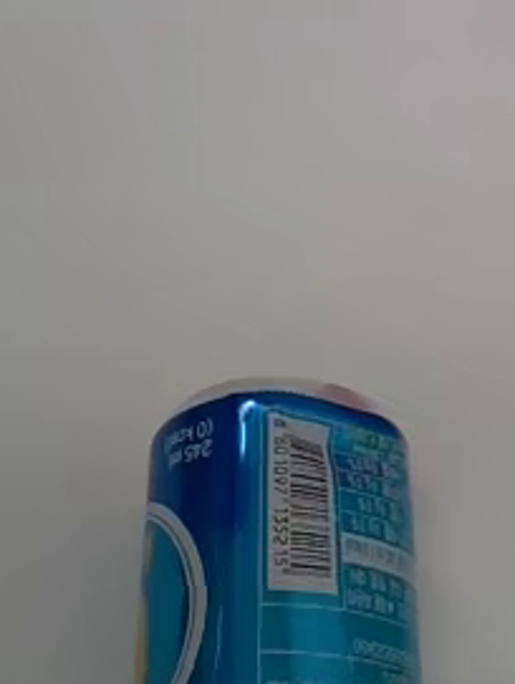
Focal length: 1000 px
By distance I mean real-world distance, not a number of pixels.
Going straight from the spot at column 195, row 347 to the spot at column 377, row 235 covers 2.4 inches.
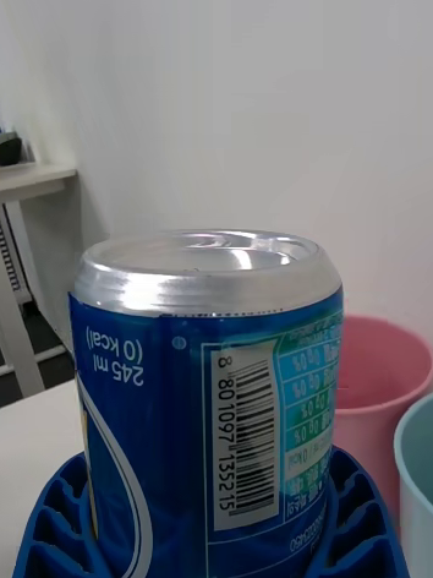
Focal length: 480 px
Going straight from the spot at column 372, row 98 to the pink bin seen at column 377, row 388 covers 11.6 inches.
